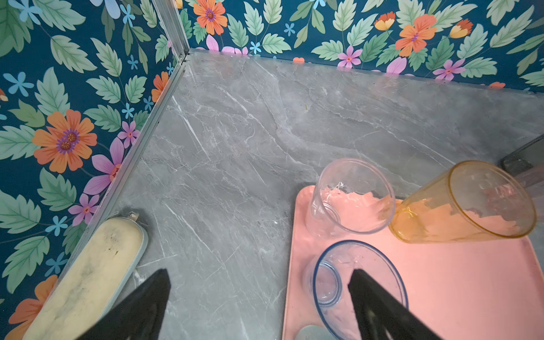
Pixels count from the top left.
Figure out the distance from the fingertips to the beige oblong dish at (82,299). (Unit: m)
0.315

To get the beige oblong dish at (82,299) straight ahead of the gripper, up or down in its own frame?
down

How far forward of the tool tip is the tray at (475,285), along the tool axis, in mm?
124

